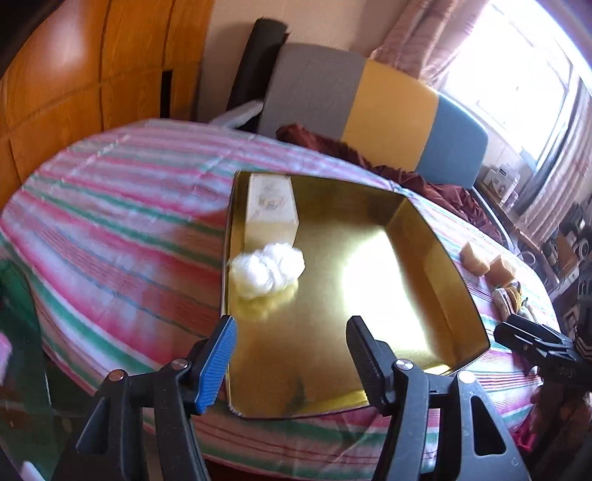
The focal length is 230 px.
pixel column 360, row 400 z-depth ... 0.166 m
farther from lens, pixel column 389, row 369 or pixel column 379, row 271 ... pixel column 379, row 271
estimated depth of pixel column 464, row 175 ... 0.842 m
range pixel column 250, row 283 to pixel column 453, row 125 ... 1.162 m
